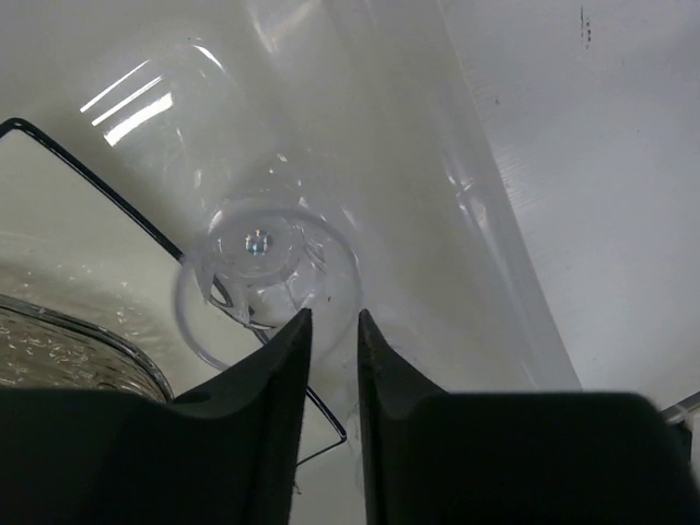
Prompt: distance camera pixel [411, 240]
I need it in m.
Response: Pixel [411, 240] sits about 0.239 m away.

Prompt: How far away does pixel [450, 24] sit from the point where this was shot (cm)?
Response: 19.8 cm or so.

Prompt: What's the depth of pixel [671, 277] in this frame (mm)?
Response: I'd say 308 mm.

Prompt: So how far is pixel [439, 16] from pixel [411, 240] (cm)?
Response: They're about 10.9 cm apart.

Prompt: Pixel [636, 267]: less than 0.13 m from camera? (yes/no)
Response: no

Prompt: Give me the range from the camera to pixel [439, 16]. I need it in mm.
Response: It's about 195 mm away.

